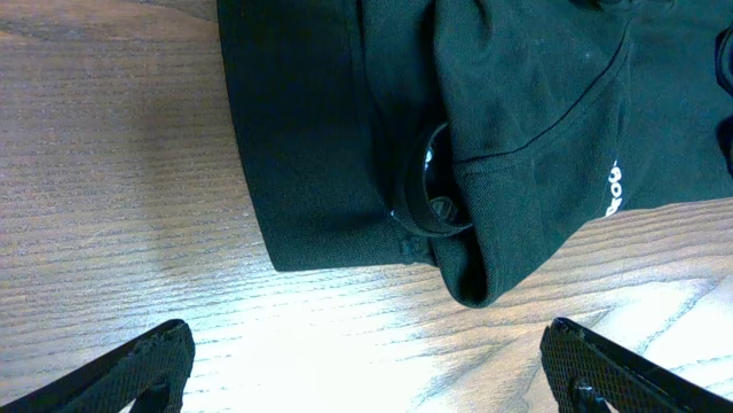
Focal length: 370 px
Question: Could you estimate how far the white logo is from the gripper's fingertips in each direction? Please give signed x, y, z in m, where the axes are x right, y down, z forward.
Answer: (0.146, -0.051, 0.122)

